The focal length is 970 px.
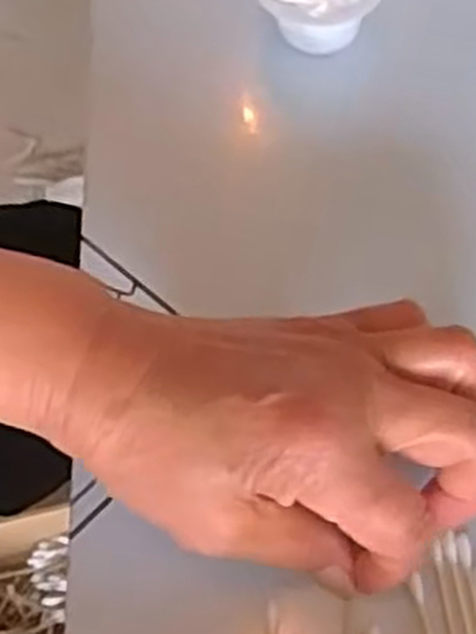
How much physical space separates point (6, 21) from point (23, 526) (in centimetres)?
54.8

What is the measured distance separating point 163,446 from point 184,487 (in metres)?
0.013

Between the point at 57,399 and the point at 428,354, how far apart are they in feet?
0.358

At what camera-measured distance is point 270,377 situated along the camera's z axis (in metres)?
0.275

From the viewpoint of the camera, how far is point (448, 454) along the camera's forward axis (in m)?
0.280

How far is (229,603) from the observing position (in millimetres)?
315

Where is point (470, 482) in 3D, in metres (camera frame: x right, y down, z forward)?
(0.071, 0.050, 0.287)

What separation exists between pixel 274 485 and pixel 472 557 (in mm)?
88

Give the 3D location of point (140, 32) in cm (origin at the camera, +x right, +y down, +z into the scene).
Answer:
(-4.5, -13.5, 47.1)

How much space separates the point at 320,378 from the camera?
27.3 cm

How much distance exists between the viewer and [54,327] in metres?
0.278

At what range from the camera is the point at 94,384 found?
0.276 meters

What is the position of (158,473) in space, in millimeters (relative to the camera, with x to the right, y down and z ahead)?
(-22, 44, 275)

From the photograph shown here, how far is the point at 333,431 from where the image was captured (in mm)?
259

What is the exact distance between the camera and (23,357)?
0.901 ft

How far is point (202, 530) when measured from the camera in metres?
0.278
